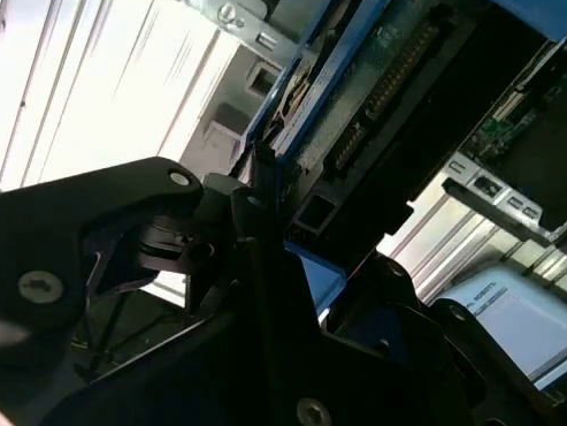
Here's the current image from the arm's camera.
[INFO] real distance pixel (507, 370) to pixel (113, 182) (inches): 3.9
[INFO] distance camera to pixel (113, 182) (inches): 3.7
[INFO] farther from camera (pixel (331, 265) vs pixel (306, 416)): pixel (331, 265)
[INFO] pixel (507, 370) distance from viewpoint (inches): 4.2
[INFO] pixel (196, 370)/pixel (125, 103) farther from lens: pixel (125, 103)
